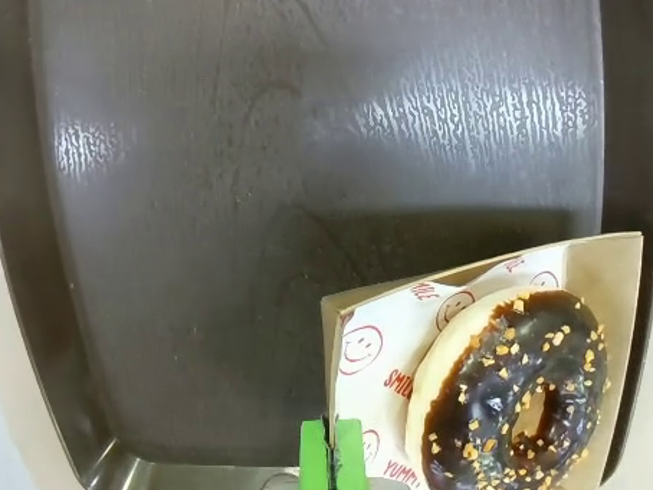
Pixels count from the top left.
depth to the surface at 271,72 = 20.1 cm
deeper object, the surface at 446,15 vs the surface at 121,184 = the surface at 121,184
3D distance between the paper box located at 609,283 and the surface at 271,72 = 15.3 cm
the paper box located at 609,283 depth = 17.3 cm
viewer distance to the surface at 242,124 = 20.7 cm
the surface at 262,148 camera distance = 20.9 cm
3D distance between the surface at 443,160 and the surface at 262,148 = 7.3 cm
